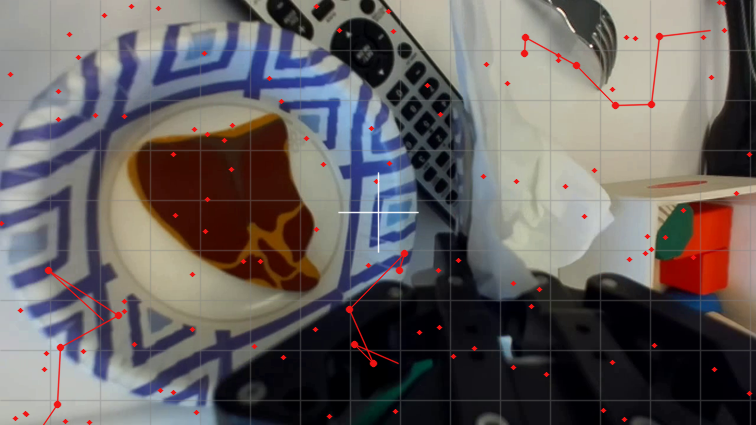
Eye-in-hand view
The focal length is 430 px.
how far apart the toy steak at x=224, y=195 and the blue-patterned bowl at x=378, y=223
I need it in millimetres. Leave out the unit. 71
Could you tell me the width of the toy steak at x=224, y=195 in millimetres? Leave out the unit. 60
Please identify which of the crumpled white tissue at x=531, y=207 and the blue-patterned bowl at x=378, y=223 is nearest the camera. crumpled white tissue
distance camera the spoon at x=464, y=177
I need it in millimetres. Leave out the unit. 154
